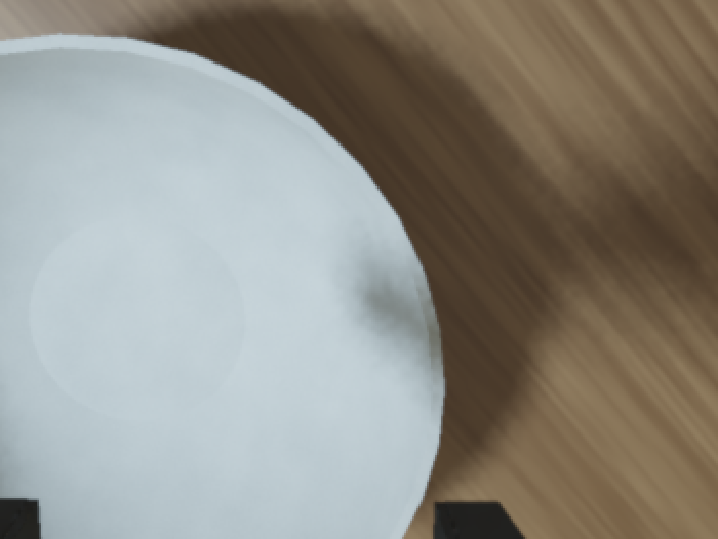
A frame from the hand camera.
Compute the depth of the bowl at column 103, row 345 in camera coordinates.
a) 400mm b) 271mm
b) 271mm

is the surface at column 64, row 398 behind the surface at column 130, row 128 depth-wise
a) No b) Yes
b) Yes

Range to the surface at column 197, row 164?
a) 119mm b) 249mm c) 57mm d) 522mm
b) 249mm

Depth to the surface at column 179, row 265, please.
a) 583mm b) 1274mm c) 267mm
c) 267mm

